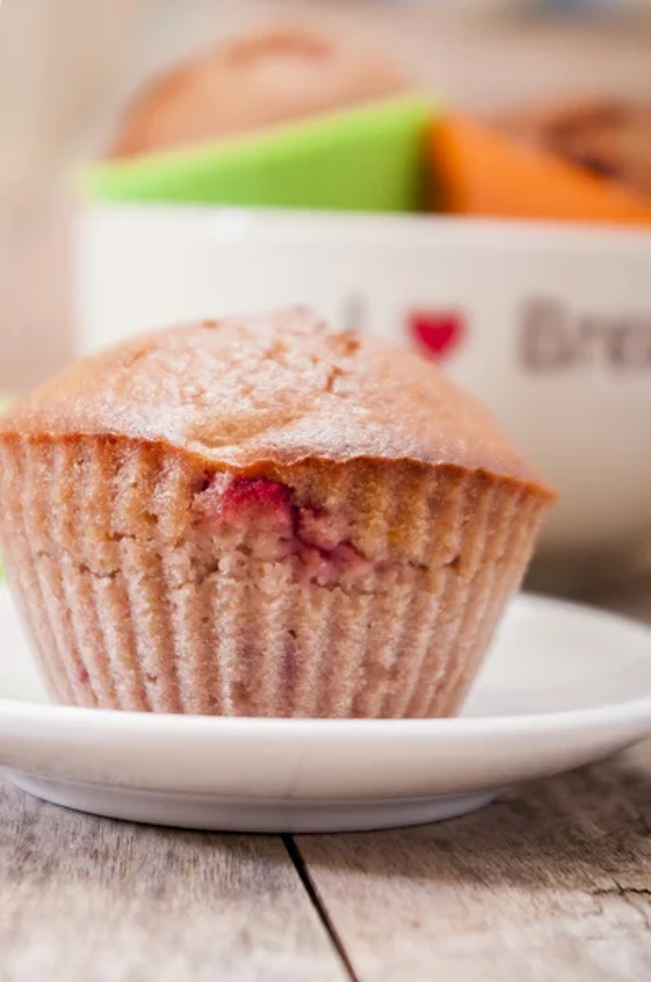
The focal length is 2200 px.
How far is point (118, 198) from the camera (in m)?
0.420
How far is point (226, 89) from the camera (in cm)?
42.3
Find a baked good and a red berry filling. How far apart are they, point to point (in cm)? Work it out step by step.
Baked good: at (254, 89), depth ≈ 42.1 cm
Red berry filling: at (282, 527), depth ≈ 28.5 cm
Difference across the image ≈ 8.2 cm
Depth difference = 42.1 − 28.5 = 13.6 cm
Distance = √(difference across the image² + depth difference²) = √(8.2² + 13.6²) = 15.9 cm
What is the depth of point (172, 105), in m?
0.427
